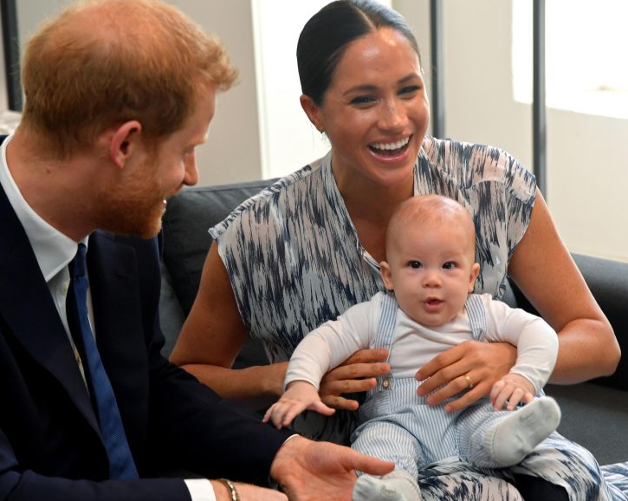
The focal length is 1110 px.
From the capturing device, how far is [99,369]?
1.83 meters

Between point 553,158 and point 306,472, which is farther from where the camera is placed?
point 553,158

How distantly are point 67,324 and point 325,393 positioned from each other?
0.54m

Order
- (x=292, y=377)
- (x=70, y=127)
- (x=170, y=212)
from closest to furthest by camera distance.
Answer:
(x=70, y=127) < (x=292, y=377) < (x=170, y=212)

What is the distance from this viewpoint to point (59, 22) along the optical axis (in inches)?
65.4

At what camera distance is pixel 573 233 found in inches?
197

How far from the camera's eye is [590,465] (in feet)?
6.11

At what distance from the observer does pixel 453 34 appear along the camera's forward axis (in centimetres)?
495

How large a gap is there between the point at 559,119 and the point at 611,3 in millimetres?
549

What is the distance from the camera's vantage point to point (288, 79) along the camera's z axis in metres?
4.70

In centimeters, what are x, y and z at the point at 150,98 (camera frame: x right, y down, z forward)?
(-24, -22, 164)

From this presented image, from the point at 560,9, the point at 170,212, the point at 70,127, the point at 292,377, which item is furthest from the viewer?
the point at 560,9

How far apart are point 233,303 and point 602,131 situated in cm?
277

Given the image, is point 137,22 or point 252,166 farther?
point 252,166

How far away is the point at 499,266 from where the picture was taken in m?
2.24

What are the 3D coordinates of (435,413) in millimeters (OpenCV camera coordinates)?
(220, 295, 2012)

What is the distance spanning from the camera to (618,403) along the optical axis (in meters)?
2.90

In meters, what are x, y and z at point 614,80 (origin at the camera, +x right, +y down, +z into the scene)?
(1.34, -0.76, 4.93)

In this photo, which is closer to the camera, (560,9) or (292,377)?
(292,377)

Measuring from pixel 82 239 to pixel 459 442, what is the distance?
29.7 inches

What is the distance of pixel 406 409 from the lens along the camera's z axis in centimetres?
204

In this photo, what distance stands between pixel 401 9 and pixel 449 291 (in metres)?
3.13

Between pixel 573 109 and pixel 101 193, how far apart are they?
3.43 metres
